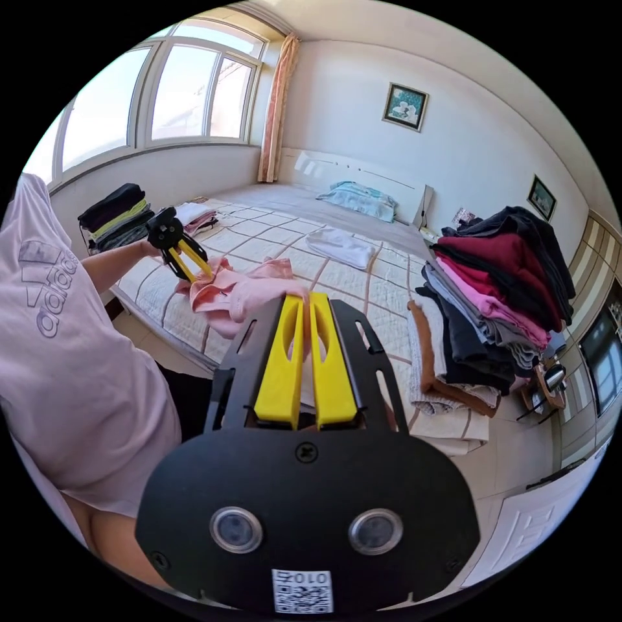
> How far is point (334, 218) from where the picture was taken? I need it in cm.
The camera is 137.3 centimetres from point (334, 218).
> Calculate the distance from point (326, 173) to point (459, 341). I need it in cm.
268.5 centimetres
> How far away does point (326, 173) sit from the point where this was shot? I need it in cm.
Around 204.7 centimetres.
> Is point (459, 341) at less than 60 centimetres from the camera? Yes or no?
yes
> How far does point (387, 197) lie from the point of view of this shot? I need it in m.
Somewhere near 1.893 metres.
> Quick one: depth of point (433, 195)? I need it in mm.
Close to 1763 millimetres.
